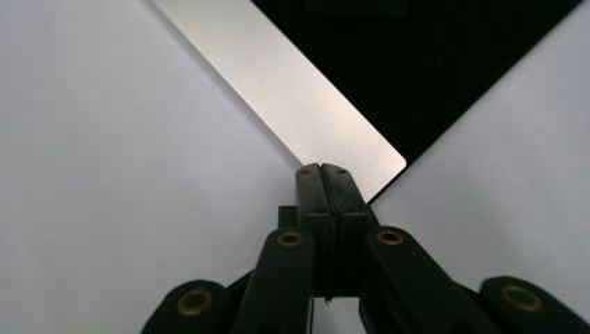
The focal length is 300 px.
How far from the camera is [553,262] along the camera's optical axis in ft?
0.485

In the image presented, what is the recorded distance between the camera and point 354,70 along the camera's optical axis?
156mm

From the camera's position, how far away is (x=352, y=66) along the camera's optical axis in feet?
0.512

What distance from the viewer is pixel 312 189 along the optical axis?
0.090 metres

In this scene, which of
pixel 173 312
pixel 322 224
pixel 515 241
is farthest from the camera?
pixel 515 241

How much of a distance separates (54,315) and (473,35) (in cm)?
25.5

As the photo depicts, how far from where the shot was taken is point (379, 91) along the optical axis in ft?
0.508

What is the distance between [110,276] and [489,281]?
0.163m

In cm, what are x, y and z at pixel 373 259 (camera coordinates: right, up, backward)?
(1.7, -2.0, -6.7)

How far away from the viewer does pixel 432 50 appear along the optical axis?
157 millimetres

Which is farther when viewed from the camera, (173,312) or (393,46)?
(393,46)

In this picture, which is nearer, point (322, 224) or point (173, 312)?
point (173, 312)

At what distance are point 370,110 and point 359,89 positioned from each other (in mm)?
12

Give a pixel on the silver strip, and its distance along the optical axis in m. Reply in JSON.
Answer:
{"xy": [292, 84], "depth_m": 0.157}

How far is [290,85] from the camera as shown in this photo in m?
0.157

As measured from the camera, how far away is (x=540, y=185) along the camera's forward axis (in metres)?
0.151

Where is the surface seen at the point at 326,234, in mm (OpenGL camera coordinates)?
(8, -17, -77)
